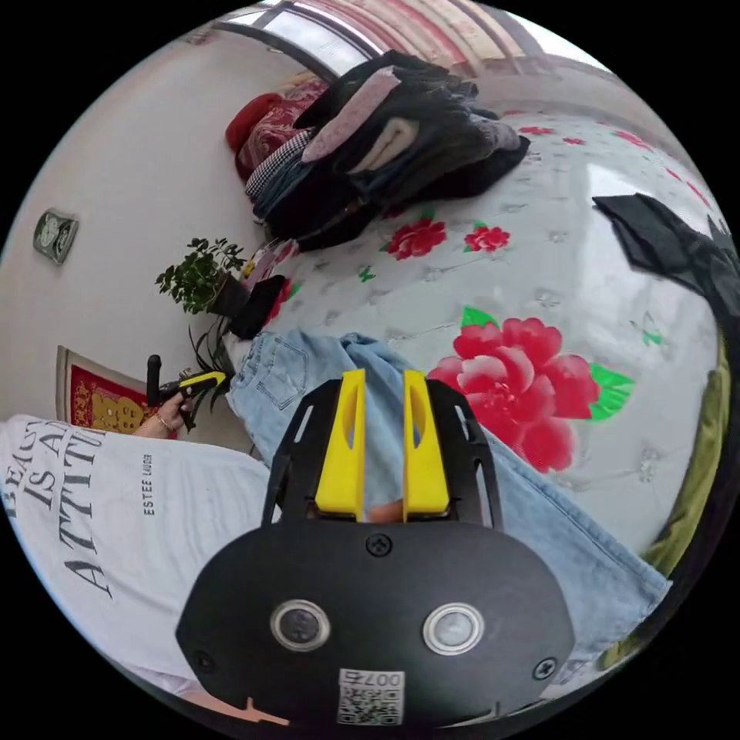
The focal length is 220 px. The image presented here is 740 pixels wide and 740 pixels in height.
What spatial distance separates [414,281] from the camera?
0.36 meters

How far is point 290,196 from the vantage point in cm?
45.8

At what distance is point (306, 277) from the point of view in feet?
2.02

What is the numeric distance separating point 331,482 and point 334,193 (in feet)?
2.15

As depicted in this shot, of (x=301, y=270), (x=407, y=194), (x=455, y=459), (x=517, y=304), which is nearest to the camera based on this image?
(x=455, y=459)

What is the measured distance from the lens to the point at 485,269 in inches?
11.34

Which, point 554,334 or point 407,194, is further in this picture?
point 407,194

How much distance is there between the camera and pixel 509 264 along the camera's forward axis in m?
0.27

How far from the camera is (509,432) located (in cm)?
20.8

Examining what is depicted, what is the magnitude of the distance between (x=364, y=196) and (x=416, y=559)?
2.148ft

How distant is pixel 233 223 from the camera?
0.95 m

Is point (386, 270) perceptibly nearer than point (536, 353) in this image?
No

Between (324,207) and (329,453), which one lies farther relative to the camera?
(324,207)

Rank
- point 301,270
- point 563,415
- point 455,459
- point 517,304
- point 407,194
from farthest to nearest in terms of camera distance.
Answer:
point 301,270, point 407,194, point 517,304, point 563,415, point 455,459

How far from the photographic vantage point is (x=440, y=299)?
1.042ft

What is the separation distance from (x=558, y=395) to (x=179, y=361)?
59.96 inches

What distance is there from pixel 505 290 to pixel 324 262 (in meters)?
0.52

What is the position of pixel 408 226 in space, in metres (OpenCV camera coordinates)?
(0.083, -0.356, 0.427)

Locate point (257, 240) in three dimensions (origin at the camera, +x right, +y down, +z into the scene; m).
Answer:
(-0.743, -0.886, 1.103)

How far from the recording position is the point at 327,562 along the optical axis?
0.132 feet

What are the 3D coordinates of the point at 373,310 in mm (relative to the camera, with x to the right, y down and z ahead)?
(1, -129, 394)

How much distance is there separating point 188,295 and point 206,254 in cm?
23.4

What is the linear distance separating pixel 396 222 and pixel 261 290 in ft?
1.92
